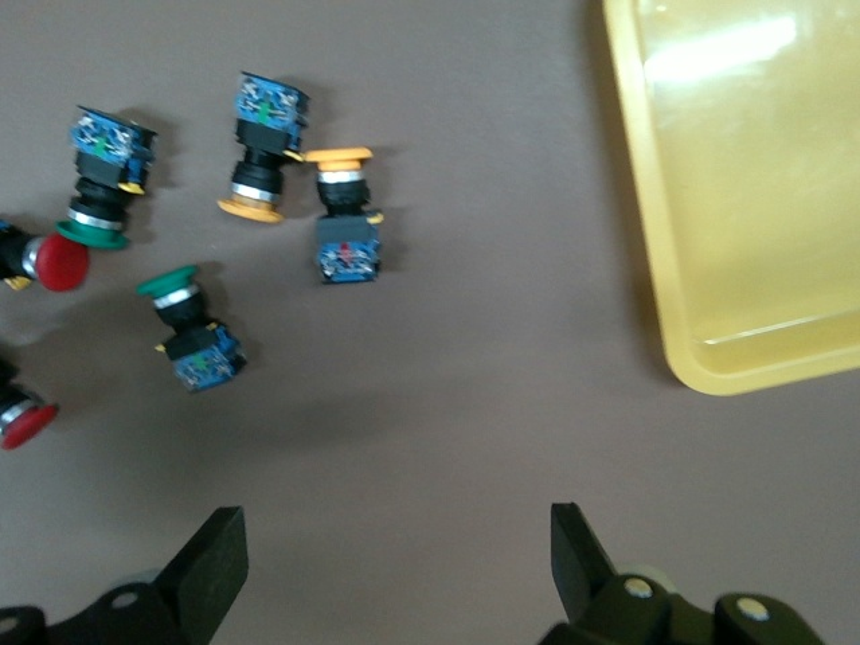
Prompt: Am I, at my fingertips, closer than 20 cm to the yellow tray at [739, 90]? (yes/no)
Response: No

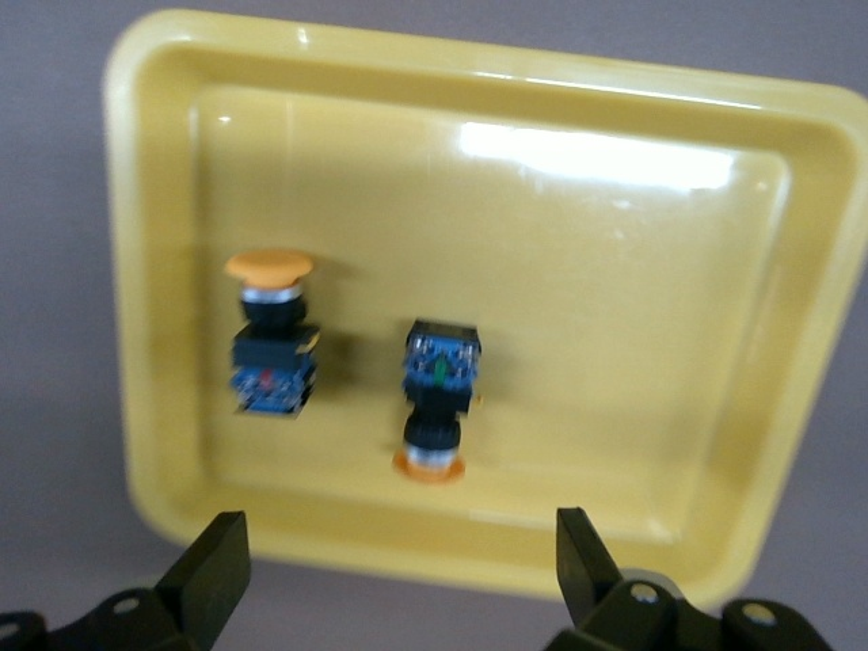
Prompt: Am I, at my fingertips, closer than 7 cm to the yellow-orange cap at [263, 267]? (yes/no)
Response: No

